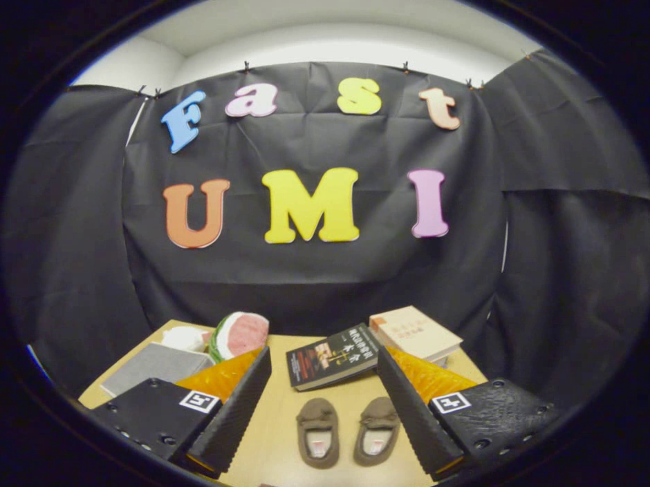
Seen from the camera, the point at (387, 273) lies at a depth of 850 millimetres.
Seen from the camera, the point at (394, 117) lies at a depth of 791 millimetres.
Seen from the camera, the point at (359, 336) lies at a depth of 567 millimetres.
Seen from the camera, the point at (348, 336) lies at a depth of 582 millimetres.
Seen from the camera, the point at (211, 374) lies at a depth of 90 millimetres.
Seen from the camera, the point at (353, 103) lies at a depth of 781 millimetres.
